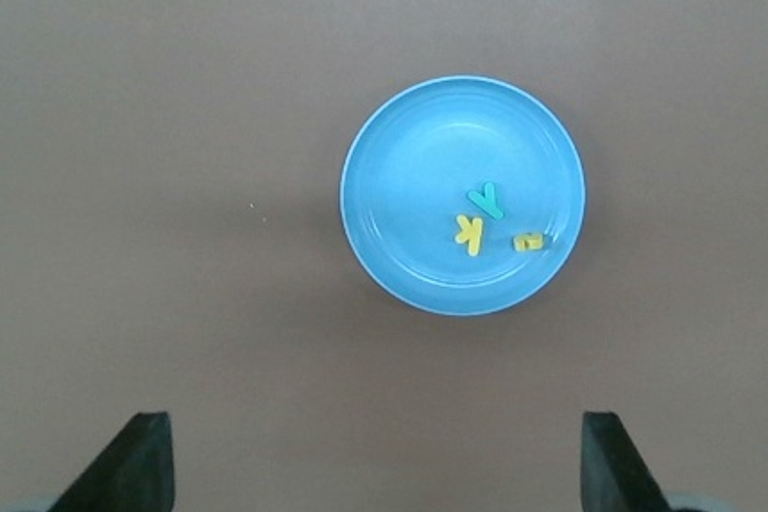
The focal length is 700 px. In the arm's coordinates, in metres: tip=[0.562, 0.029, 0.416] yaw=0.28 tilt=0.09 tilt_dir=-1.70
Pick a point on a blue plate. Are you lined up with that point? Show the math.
Blue plate: at (414, 156)
Where the gripper would land: (428, 155)
Gap right in the image: about -0.012 m
Gap up in the image: about -0.001 m
Image right, in the arm's axes = (cos(yaw), sin(yaw)) = (cos(0.28), sin(0.28)) = (0.961, 0.276)
Image up, in the arm's axes = (-sin(yaw), cos(yaw)) = (-0.276, 0.961)
Move = gap right * image right + gap up * image up = -0.012 * (0.961, 0.276) + (-0.001) * (-0.276, 0.961) = (-0.011, -0.004) m
Target = tip + move = (0.562, 0.029) + (-0.011, -0.004) = (0.551, 0.025) m
Distance to move = sqrt((-0.011)^2 + (-0.004)^2) = 0.012 m
Lined up (within 0.02 m)? 0.012 < 0.02, so yes
